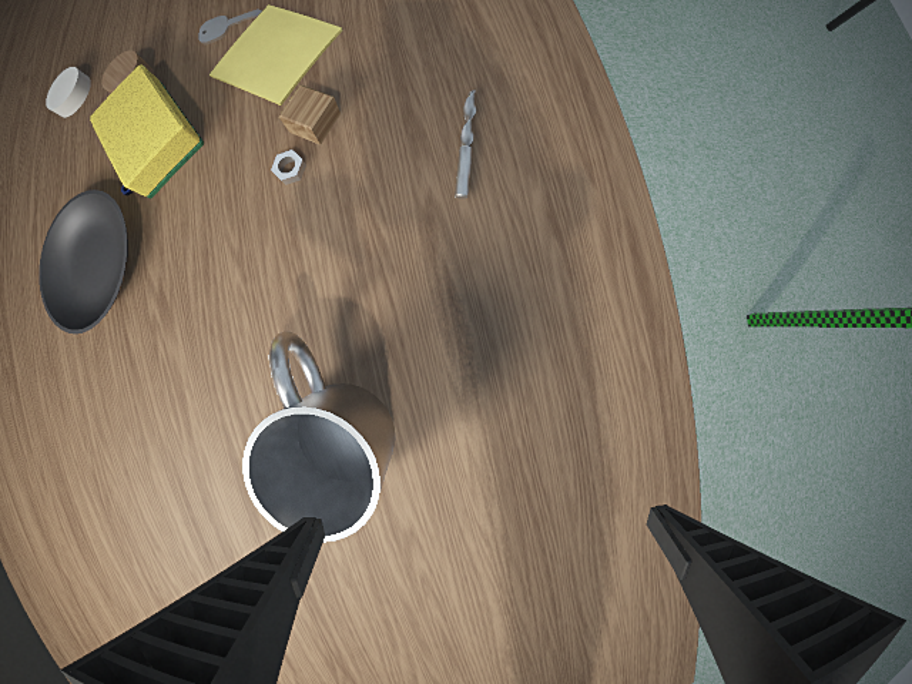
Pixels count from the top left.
<question>Where is the bowl at x=83, y=261 relative to my fingertips, in my own frame (cm)? Reply in plain English.</question>
<answer>Roughly 30.4 centimetres to the left, 8.1 centimetres up and 15.8 centimetres forward.</answer>
<question>Must the jaws be moved left so they line up with the nut at x=282, y=161?</question>
<answer>yep</answer>
<question>Specify the displacement of the fingertips to the tile at x=275, y=53, resolved along the gripper's left-right, up-down and forward-back axes. Report lengths in cm. Answer in a sentence.</question>
<answer>That's 14.2 centimetres to the left, 22.7 centimetres up and 19.9 centimetres forward.</answer>
<question>For the fingertips to meet the block at x=309, y=114, what sideways, vertical and forward/back shift is required (cm)? Reply in plain English.</question>
<answer>9.9 centimetres to the left, 16.0 centimetres up and 16.2 centimetres forward in the gripper frame.</answer>
<question>What would it take, sideways and vertically, for the arm to point at the sponge at x=144, y=133 (cm)? Reply in plain English.</question>
<answer>Needs 22.3 centimetres to the left and 16.6 centimetres up to point at the sponge at x=144, y=133.</answer>
